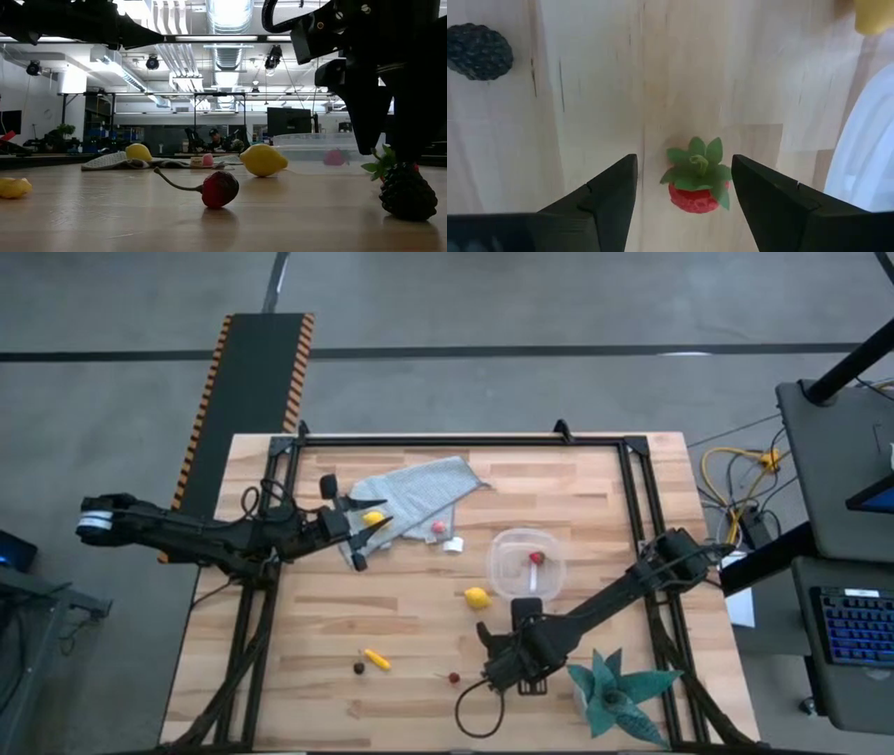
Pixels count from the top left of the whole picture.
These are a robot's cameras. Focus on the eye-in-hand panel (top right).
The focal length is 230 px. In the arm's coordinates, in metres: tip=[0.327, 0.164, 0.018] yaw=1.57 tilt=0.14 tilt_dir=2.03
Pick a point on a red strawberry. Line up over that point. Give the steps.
Red strawberry: pixel (696, 188)
Going straight down, the gripper lands at: (681, 144)
Error right in the image ≈ 0.003 m
Error up in the image ≈ -0.013 m
Image right, in the arm's axes = (cos(yaw), sin(yaw)) = (cos(1.57), sin(1.57)) = (0.001, 1.000)
Image up, in the arm's axes = (-sin(yaw), cos(yaw)) = (-1.000, 0.001)
Move = error right × image right + error up × image up = 0.003 × (0.001, 1.000) + (-0.013) × (-1.000, 0.001) = (0.013, 0.003) m
Goal = tip + move = (0.327, 0.164) + (0.013, 0.003) = (0.340, 0.167) m
Distance to move = √(0.013² + 0.003²) = 0.013 m
Lined up already (within 0.02 m)? 0.013 < 0.02, so yes
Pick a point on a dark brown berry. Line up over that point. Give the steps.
Dark brown berry: pixel (479, 51)
Going straight down, the gripper lands at: (681, 144)
Error right in the image ≈ -0.085 m
Error up in the image ≈ 0.052 m
Image right, in the arm's axes = (cos(yaw), sin(yaw)) = (cos(1.57), sin(1.57)) = (0.001, 1.000)
Image up, in the arm's axes = (-sin(yaw), cos(yaw)) = (-1.000, 0.001)
Move = error right × image right + error up × image up = -0.085 × (0.001, 1.000) + 0.052 × (-1.000, 0.001) = (-0.052, -0.085) m
Goal = tip + move = (0.327, 0.164) + (-0.052, -0.085) = (0.275, 0.079) m
Distance to move = √((-0.052)² + (-0.085)²) = 0.100 m
Lined up already (within 0.02 m)? 0.100 ≥ 0.02, so no
